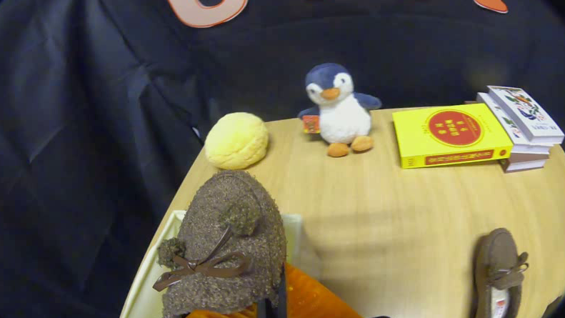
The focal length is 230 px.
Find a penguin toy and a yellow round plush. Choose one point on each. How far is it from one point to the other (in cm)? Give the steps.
Penguin toy: at (339, 110), depth ~ 47.6 cm
Yellow round plush: at (236, 141), depth ~ 53.2 cm
Offset in the image plane ~ 23.7 cm
Depth offset = 53.2 - 47.6 = 5.6 cm
Straight-line distance = sqrt(offset in the image plane**2 + depth offset**2) = sqrt(23.7**2 + 5.6**2) = 24.4 cm
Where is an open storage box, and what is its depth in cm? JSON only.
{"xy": [138, 303], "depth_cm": 23.3}
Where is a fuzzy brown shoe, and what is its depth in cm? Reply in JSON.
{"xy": [227, 246], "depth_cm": 11.8}
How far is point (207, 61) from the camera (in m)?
0.750
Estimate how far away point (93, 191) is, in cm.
67.5
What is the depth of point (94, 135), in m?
0.687
